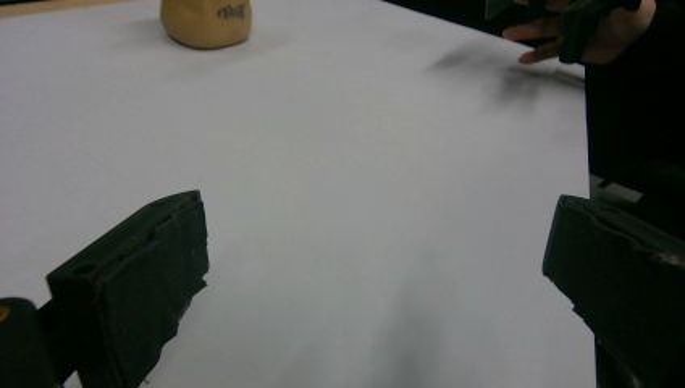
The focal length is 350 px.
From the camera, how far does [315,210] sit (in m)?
0.198

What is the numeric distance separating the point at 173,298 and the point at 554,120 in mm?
384

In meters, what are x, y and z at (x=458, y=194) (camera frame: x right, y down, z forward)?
(0.076, 0.000, 0.231)

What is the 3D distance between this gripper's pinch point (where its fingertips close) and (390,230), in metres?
0.085

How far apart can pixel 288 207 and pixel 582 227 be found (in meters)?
0.146

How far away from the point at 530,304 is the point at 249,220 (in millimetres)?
149

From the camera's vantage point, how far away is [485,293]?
17.4 cm

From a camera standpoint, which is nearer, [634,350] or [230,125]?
[634,350]

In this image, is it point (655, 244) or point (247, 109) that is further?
point (247, 109)

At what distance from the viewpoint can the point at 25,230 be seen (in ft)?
0.515

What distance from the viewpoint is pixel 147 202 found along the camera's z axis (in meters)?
0.181

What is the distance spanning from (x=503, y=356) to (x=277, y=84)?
10.24 inches

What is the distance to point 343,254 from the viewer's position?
0.178 meters

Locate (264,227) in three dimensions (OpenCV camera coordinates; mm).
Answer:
(-41, 17, 182)

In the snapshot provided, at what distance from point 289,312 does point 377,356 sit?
0.040m

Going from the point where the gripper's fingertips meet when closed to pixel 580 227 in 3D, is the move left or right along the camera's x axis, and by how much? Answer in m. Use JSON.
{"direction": "right", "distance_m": 0.043}

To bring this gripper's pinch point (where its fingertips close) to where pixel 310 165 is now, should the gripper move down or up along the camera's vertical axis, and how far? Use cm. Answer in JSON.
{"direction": "up", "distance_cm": 2.6}

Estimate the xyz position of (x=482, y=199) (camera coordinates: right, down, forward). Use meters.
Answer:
(0.092, 0.003, 0.231)

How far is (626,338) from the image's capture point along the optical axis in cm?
6.6

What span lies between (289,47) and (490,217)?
276mm

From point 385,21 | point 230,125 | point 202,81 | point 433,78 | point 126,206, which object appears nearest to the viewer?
point 126,206

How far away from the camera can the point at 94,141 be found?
0.689ft

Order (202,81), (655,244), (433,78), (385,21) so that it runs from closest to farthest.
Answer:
(655,244), (202,81), (433,78), (385,21)

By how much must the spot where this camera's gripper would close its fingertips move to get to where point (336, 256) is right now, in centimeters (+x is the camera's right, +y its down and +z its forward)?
(-1.2, 2.3, 6.2)

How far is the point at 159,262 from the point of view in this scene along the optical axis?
0.233ft

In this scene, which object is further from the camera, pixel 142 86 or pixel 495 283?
pixel 142 86

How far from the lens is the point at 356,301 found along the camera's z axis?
158 millimetres
